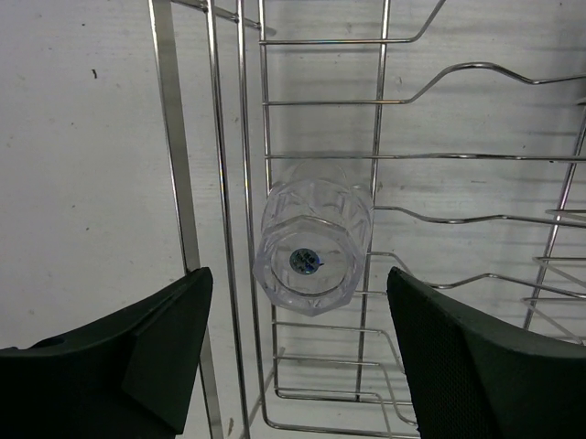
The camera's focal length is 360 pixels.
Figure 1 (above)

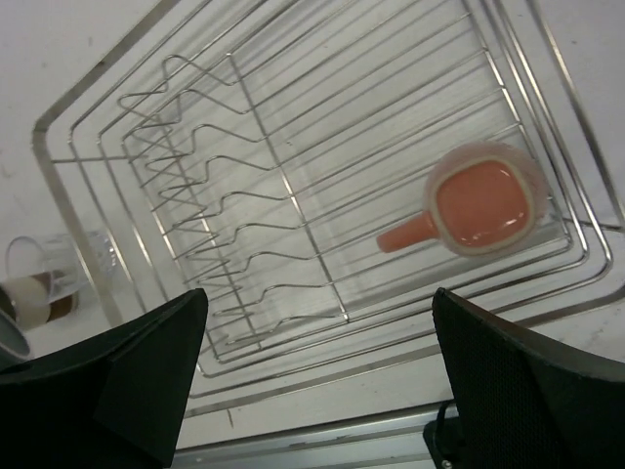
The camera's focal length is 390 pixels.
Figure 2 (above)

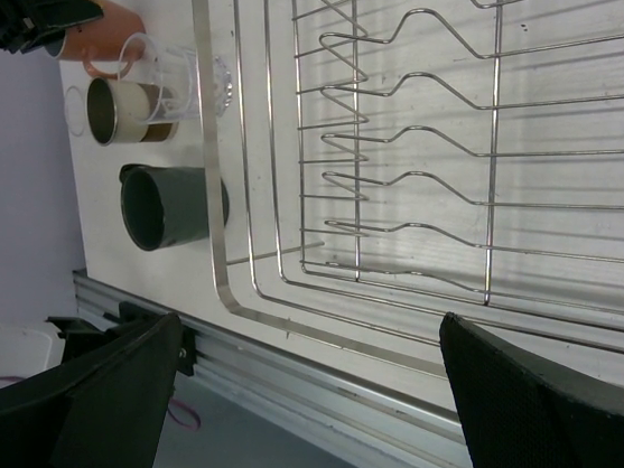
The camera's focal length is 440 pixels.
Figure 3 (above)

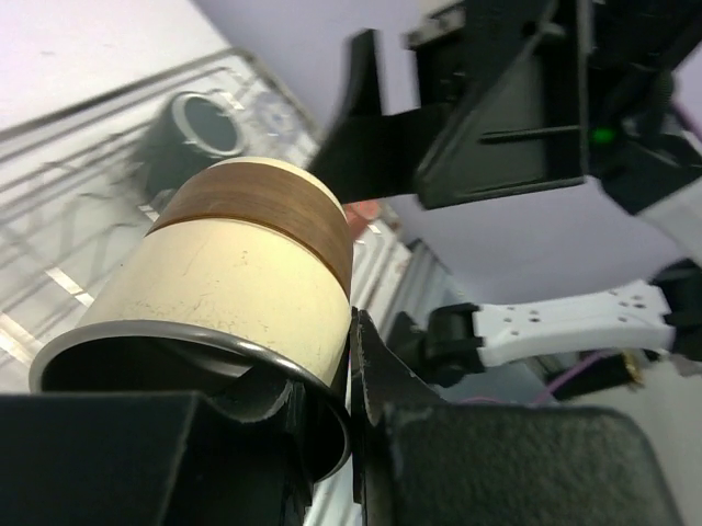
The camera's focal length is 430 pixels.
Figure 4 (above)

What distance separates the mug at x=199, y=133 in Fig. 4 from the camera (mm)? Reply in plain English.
390 mm from the camera.
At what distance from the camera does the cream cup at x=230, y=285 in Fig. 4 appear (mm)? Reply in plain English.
The depth is 97 mm.
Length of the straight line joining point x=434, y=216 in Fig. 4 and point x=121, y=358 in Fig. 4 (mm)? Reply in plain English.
Approximately 710 mm.
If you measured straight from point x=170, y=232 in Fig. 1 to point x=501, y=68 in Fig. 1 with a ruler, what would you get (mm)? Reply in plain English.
roughly 236 mm
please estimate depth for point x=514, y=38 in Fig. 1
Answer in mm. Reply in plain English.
About 197 mm.
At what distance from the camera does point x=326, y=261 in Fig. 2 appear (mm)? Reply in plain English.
It's 385 mm away.
